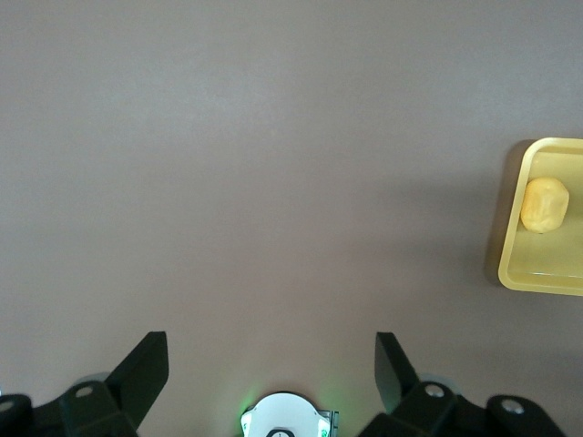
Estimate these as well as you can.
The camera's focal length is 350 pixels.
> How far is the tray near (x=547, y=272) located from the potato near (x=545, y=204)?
5.7 inches
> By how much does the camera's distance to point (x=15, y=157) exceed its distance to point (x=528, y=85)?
4.2 inches
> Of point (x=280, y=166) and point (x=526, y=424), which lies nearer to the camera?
point (x=526, y=424)
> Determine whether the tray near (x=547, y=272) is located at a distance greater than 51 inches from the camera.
no
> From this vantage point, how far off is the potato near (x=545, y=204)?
22.2 inches
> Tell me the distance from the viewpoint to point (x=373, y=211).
24.7 inches
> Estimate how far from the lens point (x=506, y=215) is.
23.9 inches
